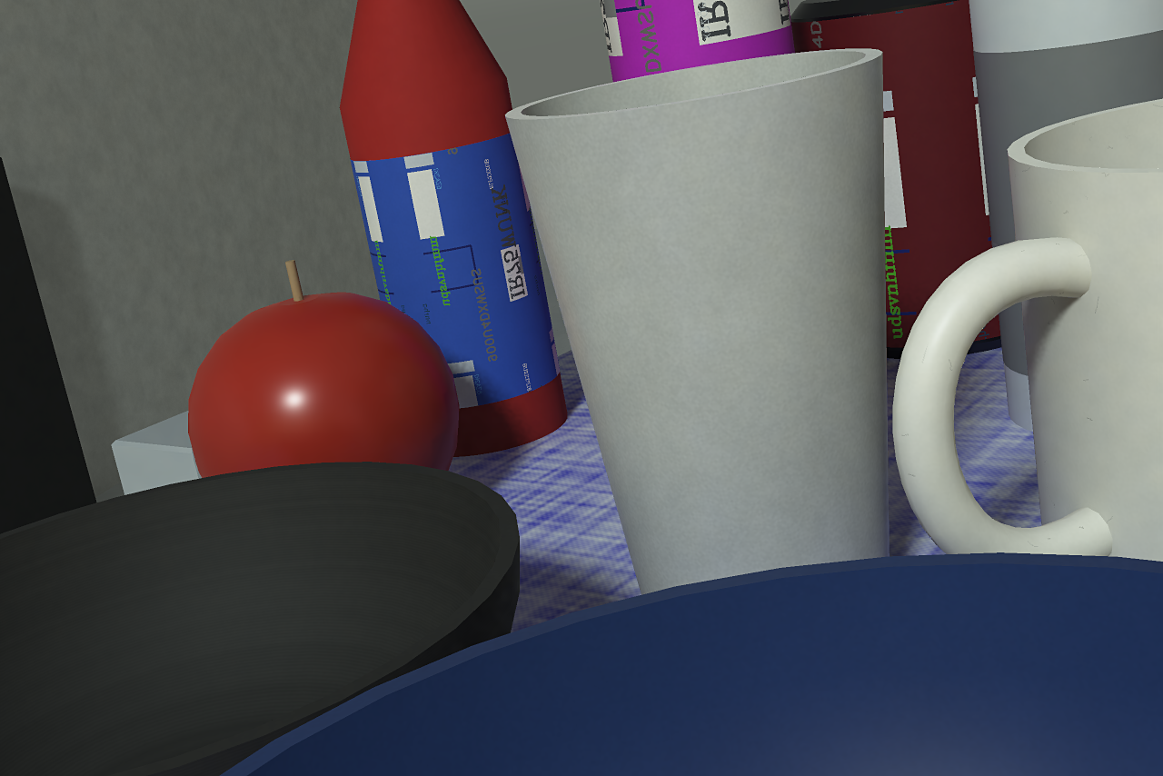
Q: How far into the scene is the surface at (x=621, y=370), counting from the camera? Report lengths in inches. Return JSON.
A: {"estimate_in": 10.7}
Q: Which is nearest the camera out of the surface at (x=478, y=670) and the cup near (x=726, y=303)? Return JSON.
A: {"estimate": "surface at (x=478, y=670)"}
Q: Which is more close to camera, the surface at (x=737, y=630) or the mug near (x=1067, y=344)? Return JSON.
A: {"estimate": "surface at (x=737, y=630)"}
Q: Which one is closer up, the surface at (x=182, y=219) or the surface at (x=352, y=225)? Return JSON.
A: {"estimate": "surface at (x=182, y=219)"}
